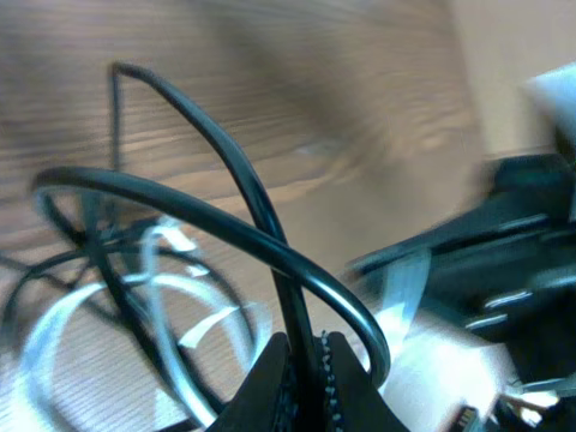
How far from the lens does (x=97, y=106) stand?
0.925 ft

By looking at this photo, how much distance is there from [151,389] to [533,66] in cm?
78.6

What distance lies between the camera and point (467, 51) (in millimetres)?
758

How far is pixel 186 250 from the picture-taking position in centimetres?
31.0

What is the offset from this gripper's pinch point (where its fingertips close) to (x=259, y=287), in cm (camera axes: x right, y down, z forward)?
(-2.9, 3.1, 25.9)

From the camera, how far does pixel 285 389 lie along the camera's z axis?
7.2 centimetres

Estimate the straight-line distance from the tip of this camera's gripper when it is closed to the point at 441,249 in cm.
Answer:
9.7

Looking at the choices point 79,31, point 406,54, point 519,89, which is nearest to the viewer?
point 79,31

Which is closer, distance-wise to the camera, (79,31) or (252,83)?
(79,31)

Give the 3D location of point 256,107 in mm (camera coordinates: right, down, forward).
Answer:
(-30, -105, 381)

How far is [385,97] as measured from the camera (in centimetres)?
54.5

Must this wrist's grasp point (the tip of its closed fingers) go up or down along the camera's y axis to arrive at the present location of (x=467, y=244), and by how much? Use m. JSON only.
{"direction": "up", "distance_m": 0.022}

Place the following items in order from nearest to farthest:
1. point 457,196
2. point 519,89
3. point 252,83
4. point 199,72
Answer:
point 199,72 < point 252,83 < point 457,196 < point 519,89

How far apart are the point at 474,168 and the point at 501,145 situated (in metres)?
0.095

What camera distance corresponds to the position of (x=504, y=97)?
735mm

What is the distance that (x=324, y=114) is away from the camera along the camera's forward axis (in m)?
0.449

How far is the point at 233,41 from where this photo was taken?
14.65 inches

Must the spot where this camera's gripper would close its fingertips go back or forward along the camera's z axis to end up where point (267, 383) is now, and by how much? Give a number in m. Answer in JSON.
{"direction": "back", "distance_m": 0.027}

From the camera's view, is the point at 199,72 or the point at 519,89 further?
the point at 519,89

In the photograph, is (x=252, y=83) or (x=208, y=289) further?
(x=252, y=83)

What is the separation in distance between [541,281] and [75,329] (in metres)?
0.263

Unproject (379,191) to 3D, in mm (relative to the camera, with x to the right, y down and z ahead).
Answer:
(120, -32, 504)

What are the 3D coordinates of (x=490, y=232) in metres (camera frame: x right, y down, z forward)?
(0.087, 0.007, 0.162)

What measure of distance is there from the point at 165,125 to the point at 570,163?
273 millimetres

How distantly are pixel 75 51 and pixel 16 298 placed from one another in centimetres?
16.9

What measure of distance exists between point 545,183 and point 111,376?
280 millimetres

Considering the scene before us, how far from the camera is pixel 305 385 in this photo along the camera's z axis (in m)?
0.079
